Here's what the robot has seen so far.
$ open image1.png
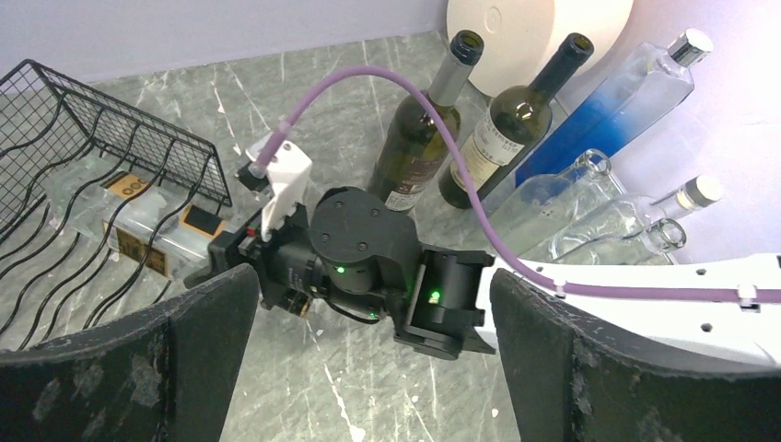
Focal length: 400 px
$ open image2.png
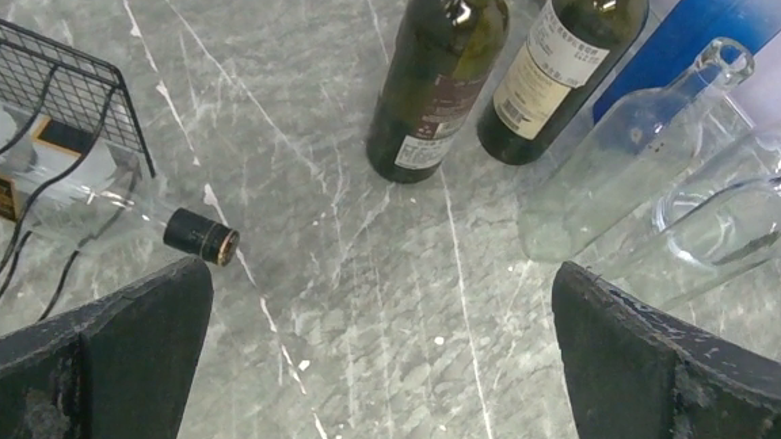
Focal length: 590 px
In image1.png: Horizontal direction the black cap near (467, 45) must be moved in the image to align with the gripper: left.
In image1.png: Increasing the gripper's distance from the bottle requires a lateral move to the left.
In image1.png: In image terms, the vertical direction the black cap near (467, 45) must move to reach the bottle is down.
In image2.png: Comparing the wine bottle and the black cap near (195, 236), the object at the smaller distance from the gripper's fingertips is the black cap.
